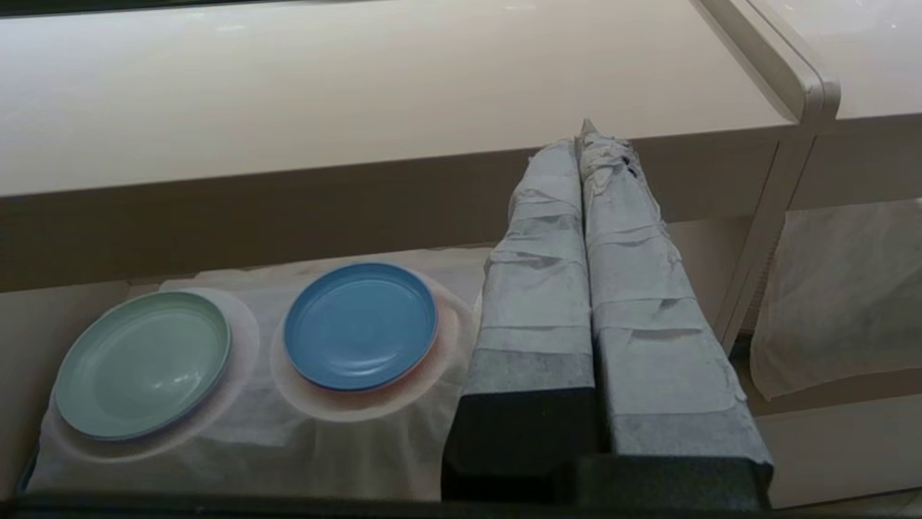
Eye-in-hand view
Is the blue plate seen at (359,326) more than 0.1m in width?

Yep.

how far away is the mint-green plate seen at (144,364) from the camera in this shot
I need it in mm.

Roughly 739mm from the viewpoint.

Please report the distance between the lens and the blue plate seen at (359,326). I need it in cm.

Around 78cm.

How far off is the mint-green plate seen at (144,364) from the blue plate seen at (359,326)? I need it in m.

Approximately 0.26m.

